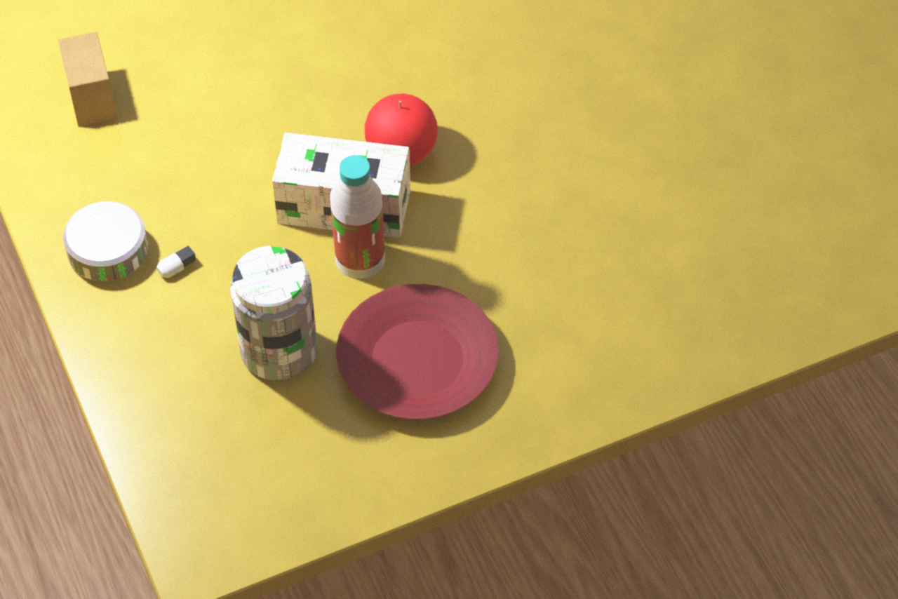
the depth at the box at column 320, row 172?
approx. 2.14 m
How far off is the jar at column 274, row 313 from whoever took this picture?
approx. 1.98 m
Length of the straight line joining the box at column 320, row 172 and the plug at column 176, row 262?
approx. 0.18 m
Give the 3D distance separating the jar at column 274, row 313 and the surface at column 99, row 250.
approx. 0.25 m
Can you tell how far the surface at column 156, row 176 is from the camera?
approx. 2.23 m
